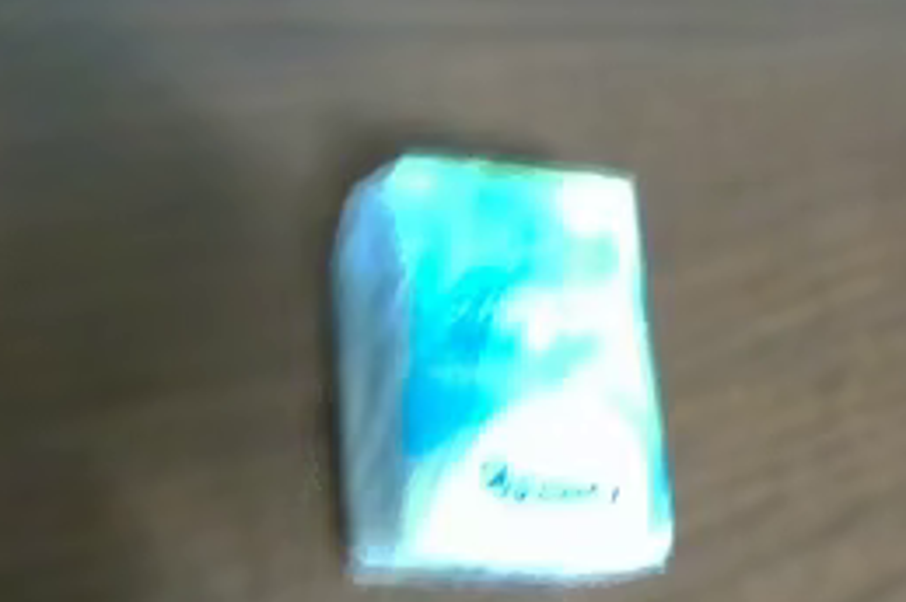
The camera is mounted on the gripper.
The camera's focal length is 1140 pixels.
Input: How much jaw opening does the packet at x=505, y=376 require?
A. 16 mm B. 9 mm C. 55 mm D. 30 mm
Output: C
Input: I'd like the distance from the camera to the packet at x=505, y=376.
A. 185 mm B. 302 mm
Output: A
